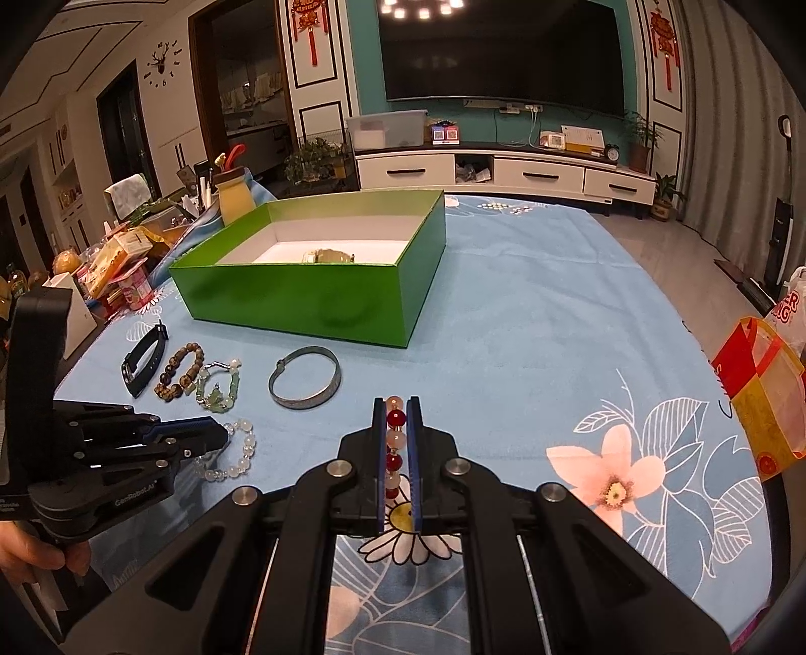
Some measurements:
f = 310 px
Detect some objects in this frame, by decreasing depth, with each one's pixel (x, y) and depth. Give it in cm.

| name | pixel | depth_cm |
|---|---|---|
| white tv cabinet | [515, 171] | 160.5 |
| clear plastic storage box | [400, 129] | 157.8 |
| green box | [252, 272] | 24.0 |
| brown bead bracelet | [163, 389] | 22.2 |
| black wristband | [135, 384] | 22.0 |
| silver bangle | [321, 397] | 21.1 |
| clear bead bracelet | [203, 463] | 17.3 |

